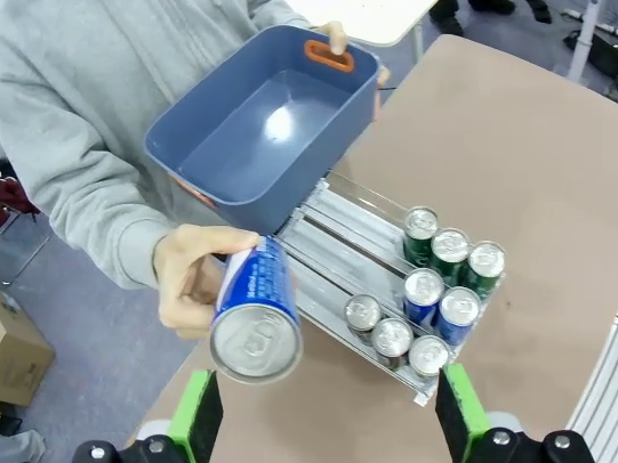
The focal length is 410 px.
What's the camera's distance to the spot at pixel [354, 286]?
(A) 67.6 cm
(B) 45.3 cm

(A)

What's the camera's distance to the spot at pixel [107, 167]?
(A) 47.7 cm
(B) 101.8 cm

(A)

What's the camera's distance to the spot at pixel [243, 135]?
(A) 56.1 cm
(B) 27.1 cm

(A)

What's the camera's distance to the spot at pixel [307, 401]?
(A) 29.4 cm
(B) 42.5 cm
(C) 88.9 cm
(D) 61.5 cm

(D)

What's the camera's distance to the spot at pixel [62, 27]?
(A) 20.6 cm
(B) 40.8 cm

(B)

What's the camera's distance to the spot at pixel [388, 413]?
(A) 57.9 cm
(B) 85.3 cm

(A)

